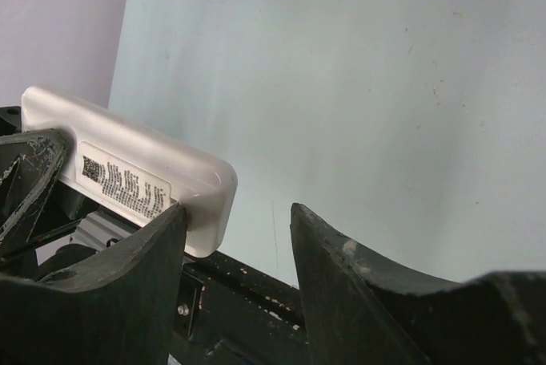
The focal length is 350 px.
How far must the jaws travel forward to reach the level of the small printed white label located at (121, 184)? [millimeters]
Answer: 18 millimeters
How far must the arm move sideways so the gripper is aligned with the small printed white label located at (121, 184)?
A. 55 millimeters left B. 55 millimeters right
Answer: A
